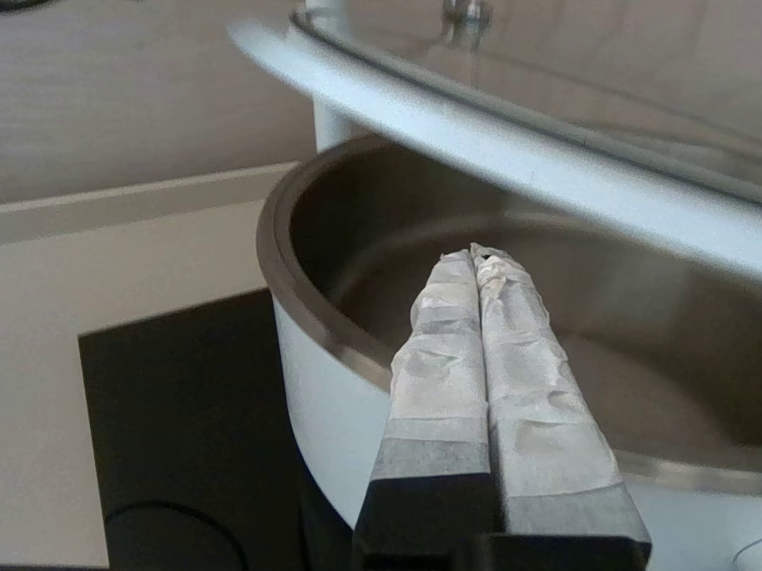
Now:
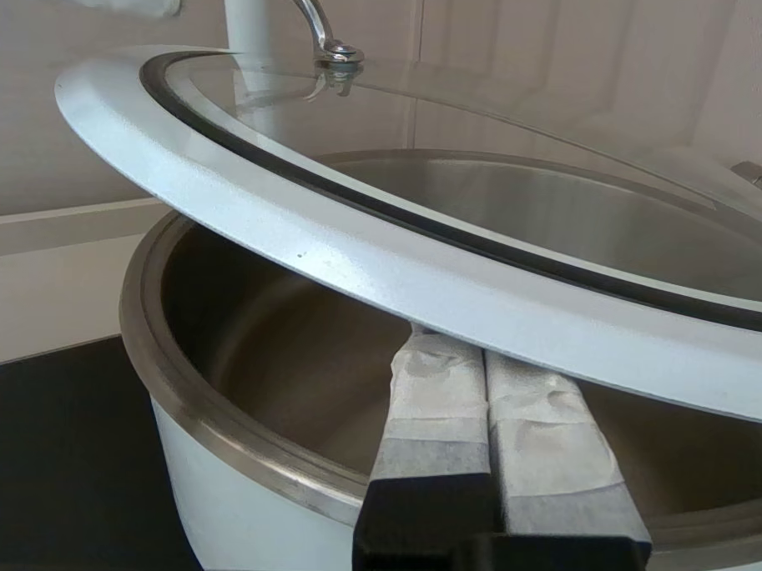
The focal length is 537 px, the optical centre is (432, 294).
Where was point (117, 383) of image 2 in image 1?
[223, 339]
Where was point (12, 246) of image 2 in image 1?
[106, 214]
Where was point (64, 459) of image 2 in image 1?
[188, 405]
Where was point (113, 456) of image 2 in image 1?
[231, 403]
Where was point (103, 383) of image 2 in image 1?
[210, 338]
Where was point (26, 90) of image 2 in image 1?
[115, 64]
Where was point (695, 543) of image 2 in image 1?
out of view
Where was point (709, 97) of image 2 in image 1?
out of view
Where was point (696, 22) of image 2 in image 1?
out of view
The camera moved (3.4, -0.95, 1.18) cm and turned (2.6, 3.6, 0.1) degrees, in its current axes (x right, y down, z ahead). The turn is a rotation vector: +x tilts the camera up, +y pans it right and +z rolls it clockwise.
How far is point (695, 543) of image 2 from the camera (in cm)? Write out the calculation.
In image 1: out of view, so can't triangulate
Estimated depth: about 12.0 cm
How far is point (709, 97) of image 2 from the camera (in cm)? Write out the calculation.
In image 1: out of view, so can't triangulate
Estimated depth: about 37.6 cm
